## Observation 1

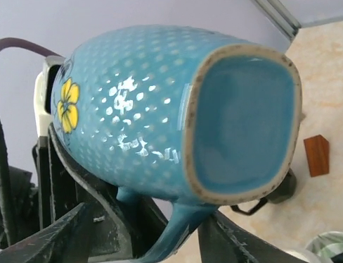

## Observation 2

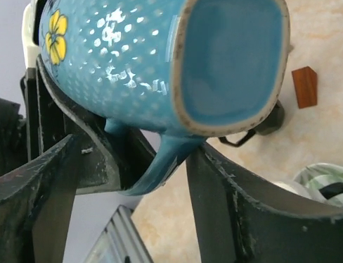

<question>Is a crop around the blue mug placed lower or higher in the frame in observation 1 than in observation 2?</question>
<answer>Lower</answer>
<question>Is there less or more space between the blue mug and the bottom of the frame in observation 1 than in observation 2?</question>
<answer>Less</answer>
